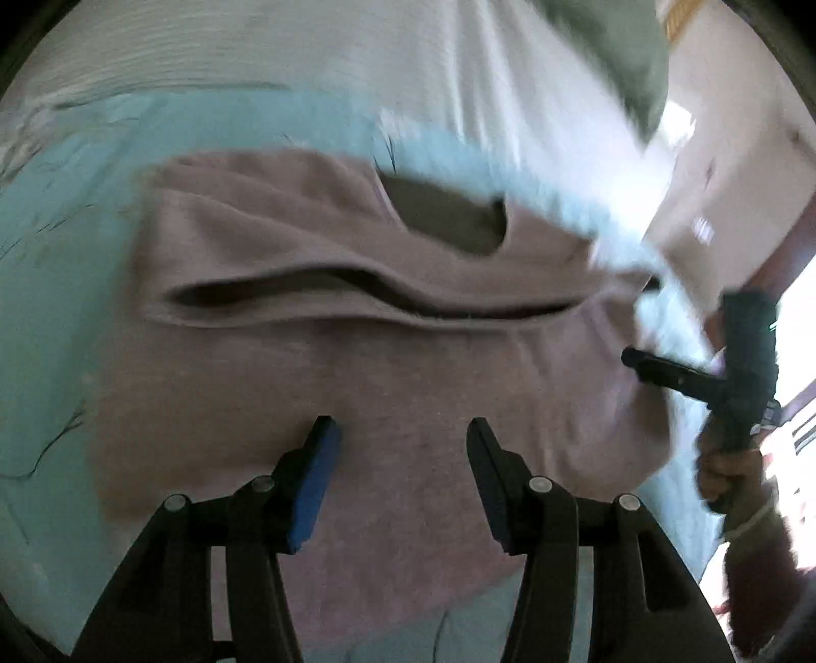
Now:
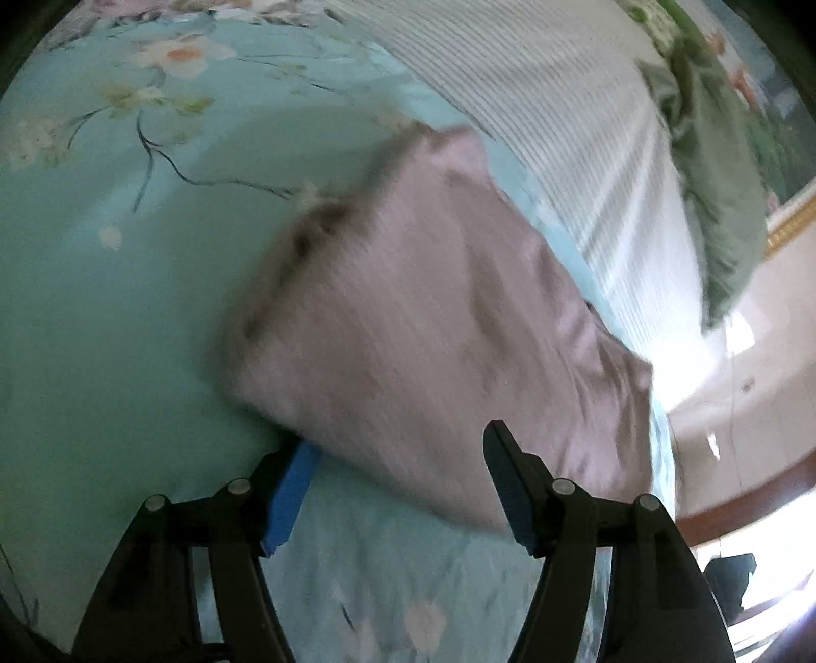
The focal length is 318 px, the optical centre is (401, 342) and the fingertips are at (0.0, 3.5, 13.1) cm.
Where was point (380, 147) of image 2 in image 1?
[131, 252]
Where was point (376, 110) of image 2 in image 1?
[122, 191]
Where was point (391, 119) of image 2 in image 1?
[140, 187]
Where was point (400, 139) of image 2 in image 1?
[149, 223]
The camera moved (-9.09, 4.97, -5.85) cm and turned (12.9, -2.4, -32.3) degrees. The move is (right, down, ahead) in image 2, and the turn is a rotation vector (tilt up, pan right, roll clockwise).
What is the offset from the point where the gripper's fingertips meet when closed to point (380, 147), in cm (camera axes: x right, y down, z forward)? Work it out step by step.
Same point in image 1: (131, 252)
Lens distortion: too large to triangulate
Depth by eye ≈ 21.4 cm
Right of the camera ≈ -1.7 cm
Down from the camera ≈ -15.3 cm
Offset = (right, down, depth) − fingertips = (-1.7, -15.3, 21.4) − (0.0, 3.5, 13.1) = (-1.7, -18.8, 8.3) cm
Would closing now pinch that exact spot? no
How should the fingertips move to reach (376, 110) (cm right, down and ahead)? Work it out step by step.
Same point in image 1: (122, 191)
Lens distortion: too large to triangulate
Depth by eye ≈ 23.1 cm
Right of the camera ≈ -2.3 cm
Down from the camera ≈ -21.1 cm
Offset = (right, down, depth) − fingertips = (-2.3, -21.1, 23.1) − (0.0, 3.5, 13.1) = (-2.3, -24.6, 10.0) cm
Would closing now pinch that exact spot? no
